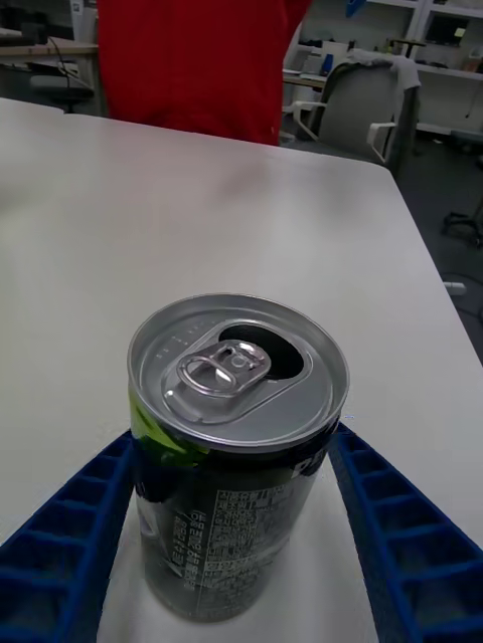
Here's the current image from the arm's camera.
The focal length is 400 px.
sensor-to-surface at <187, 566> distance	4.3 in
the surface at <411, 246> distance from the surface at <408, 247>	0.2 in
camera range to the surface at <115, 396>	8.3 in
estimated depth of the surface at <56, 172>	18.5 in
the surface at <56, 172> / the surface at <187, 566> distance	19.1 in
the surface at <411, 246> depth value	16.6 in
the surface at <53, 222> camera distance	14.4 in
